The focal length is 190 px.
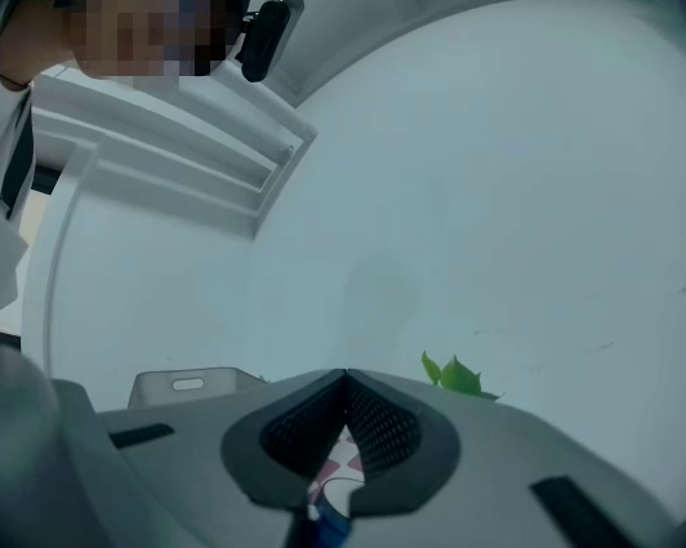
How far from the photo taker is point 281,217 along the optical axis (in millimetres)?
739

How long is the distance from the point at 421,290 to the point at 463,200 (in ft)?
0.69

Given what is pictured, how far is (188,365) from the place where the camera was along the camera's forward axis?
611 mm

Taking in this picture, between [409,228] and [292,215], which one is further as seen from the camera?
[292,215]

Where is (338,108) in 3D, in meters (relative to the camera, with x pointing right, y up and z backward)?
(-0.019, 0.656, -0.642)

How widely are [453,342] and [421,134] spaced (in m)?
0.50

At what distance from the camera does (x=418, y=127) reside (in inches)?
16.94

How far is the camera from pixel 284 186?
0.76 m

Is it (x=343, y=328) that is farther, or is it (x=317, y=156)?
(x=317, y=156)

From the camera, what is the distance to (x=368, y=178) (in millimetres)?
517

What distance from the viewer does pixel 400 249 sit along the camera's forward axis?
0.44m

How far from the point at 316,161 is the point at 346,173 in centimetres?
18.0

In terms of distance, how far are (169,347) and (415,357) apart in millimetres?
841

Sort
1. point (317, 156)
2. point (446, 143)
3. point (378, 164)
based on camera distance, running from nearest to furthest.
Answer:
point (446, 143) < point (378, 164) < point (317, 156)

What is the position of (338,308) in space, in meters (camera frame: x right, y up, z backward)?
(-0.012, -0.095, -0.523)

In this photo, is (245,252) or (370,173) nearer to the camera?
(370,173)

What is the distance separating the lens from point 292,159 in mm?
754

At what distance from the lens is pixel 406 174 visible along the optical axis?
1.456ft

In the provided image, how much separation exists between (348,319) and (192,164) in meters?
0.87

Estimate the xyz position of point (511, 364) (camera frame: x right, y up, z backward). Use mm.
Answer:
(300, -160, -263)

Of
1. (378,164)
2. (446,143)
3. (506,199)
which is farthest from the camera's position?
(378,164)

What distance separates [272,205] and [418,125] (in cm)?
62.8

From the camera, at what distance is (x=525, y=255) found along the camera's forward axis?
27.1 centimetres
